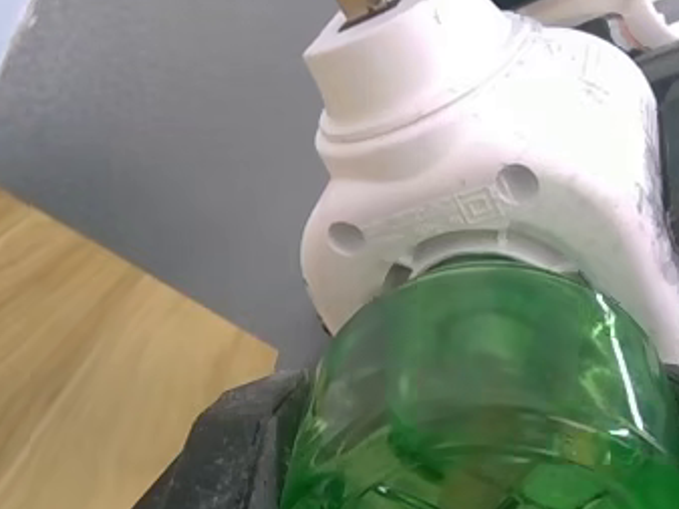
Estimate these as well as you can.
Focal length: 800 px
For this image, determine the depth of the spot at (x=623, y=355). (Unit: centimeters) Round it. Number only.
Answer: 8
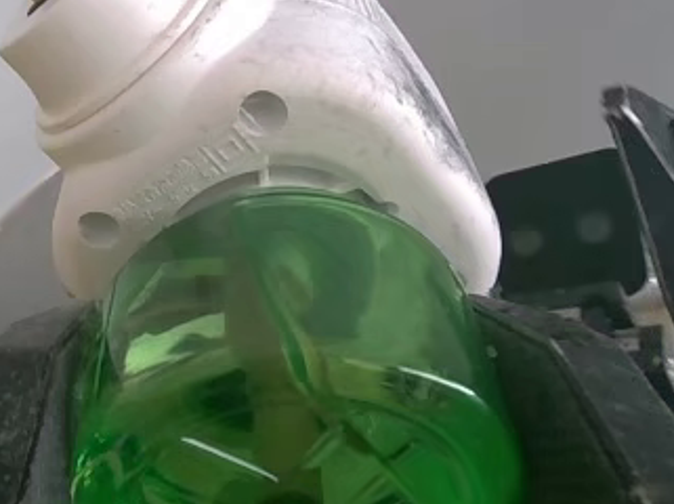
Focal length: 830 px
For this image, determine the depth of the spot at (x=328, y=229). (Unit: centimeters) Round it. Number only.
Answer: 9
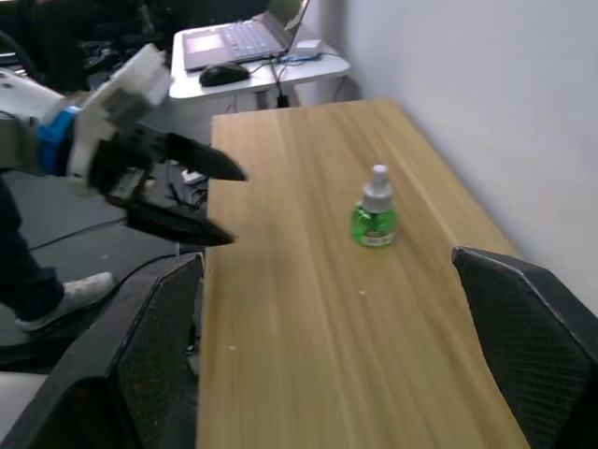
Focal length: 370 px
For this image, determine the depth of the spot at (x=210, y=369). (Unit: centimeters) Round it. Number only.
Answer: 28
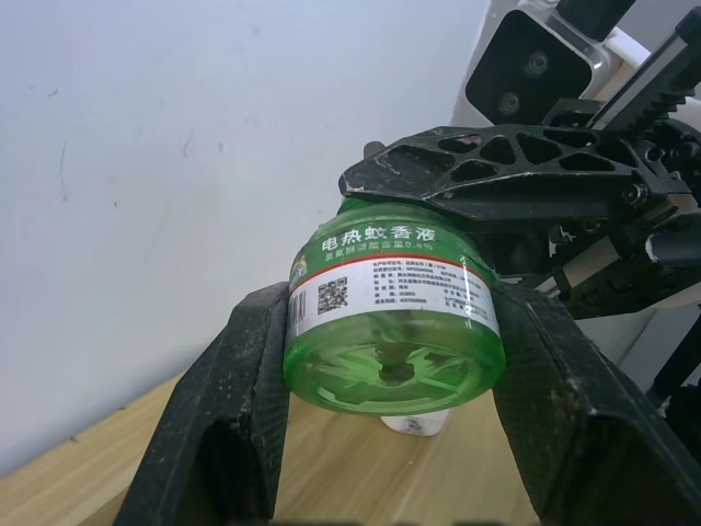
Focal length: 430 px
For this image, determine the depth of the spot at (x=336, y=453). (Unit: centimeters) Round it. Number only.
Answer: 31
